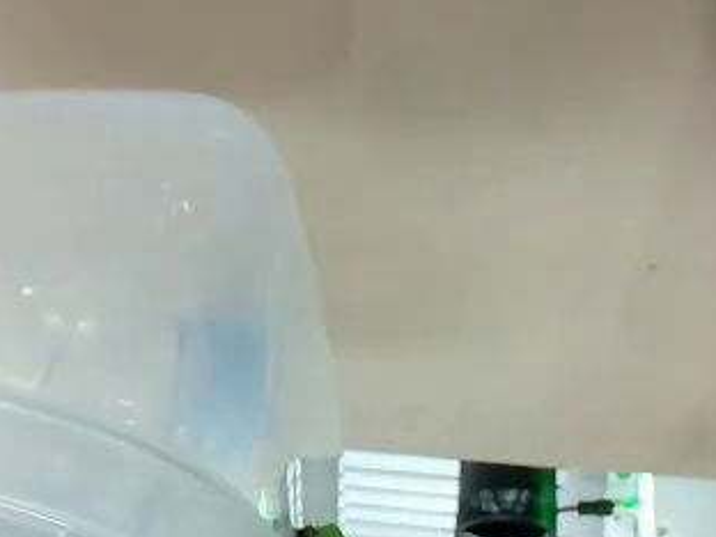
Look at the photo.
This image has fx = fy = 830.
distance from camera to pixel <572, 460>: 42 centimeters
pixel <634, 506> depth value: 59 centimeters
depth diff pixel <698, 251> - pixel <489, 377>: -7 centimeters
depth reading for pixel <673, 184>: 30 centimeters
